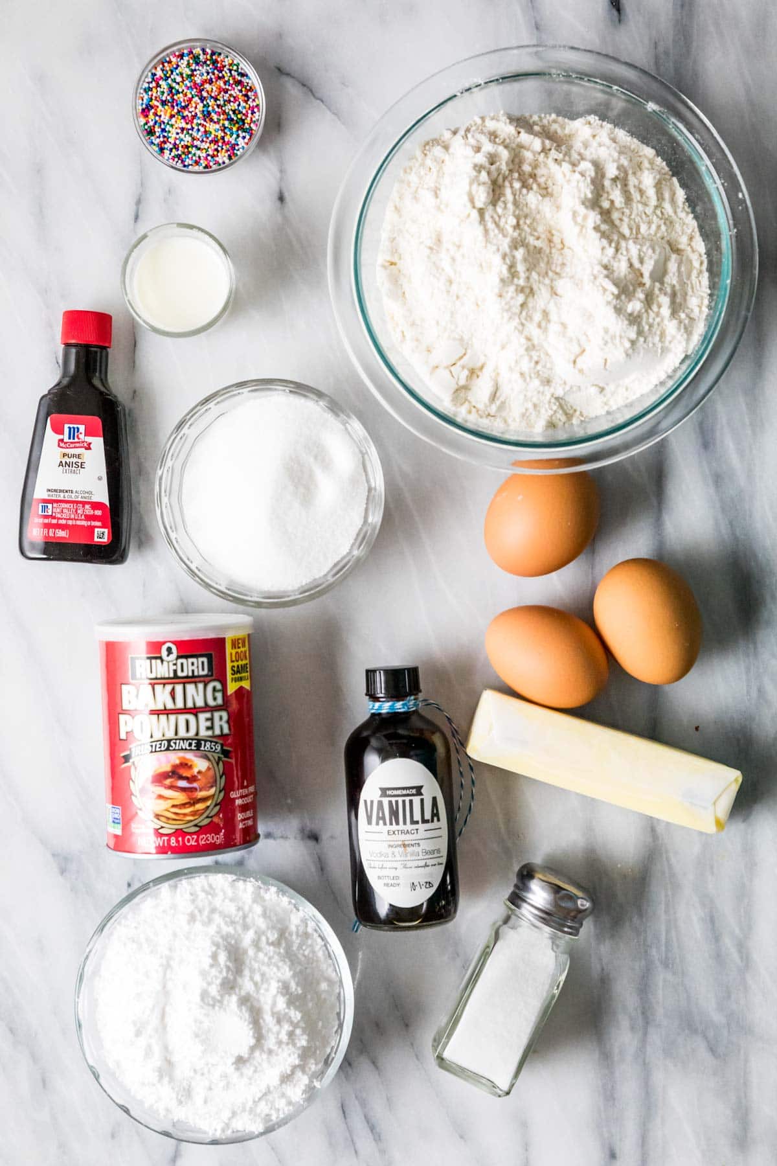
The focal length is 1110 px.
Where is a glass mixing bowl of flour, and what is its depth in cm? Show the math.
Location: (563, 99)
Opposite edges: (360, 372), (709, 127)
Apparent size = sqrt((709 - 360)^2 + (372 - 127)^2) = 426 px
Actual size ≈ 18.5 cm
Depth = focal length * actual size / apparent size = 1110 * 18.5 / 426 = 48.2 cm
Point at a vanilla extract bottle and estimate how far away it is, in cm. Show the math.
Location: (401, 810)
Opposite edges: (392, 667), (408, 928)
Apparent size = sqrt((408 - 392)^2 + (928 - 667)^2) = 261 px
Actual size ≈ 11.5 cm
Depth = focal length * actual size / apparent size = 1110 * 11.5 / 261 = 48.9 cm
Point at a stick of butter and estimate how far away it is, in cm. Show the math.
Location: (603, 763)
Opposite edges: (472, 723), (733, 802)
Apparent size = sqrt((733 - 472)^2 + (802 - 723)^2) = 273 px
Actual size ≈ 12.3 cm
Depth = focal length * actual size / apparent size = 1110 * 12.3 / 273 = 50.0 cm
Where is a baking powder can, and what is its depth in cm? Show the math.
Location: (179, 736)
Opposite edges: (173, 617), (183, 857)
Apparent size = sqrt((183 - 173)^2 + (857 - 617)^2) = 240 px
Actual size ≈ 10.2 cm
Depth = focal length * actual size / apparent size = 1110 * 10.2 / 240 = 47.2 cm
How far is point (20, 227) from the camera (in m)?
0.519
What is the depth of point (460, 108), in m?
0.479
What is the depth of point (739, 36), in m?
0.515
